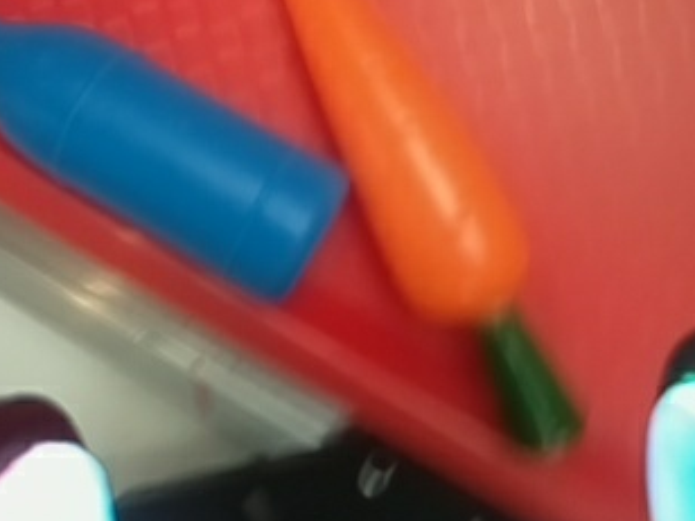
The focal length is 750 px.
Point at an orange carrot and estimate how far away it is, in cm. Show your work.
Pixel: (445, 219)
Edges: (363, 208), (476, 147)
Apparent span = sqrt((476 - 363)**2 + (208 - 147)**2) = 128 px
True span ~ 2.6 cm
Depth = focal length * true span / apparent span = 750 * 2.6 / 128 = 15.2 cm
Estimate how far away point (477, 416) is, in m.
0.153
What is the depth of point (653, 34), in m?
0.172
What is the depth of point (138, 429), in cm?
17.1
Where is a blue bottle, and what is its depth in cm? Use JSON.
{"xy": [113, 125], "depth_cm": 14.2}
